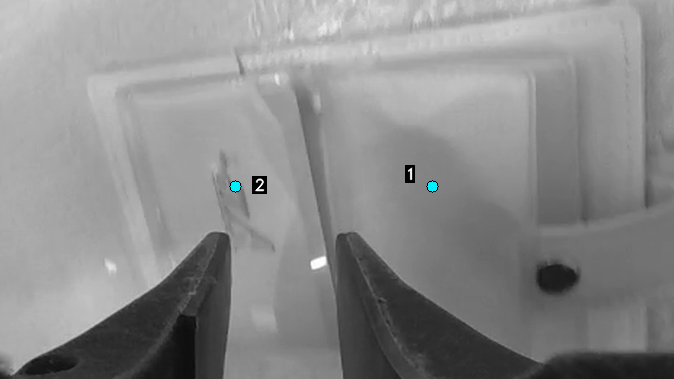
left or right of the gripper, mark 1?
Right, I think.
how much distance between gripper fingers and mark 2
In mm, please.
48 millimeters from the fingertips.
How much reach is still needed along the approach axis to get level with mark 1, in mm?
25 millimeters or so.
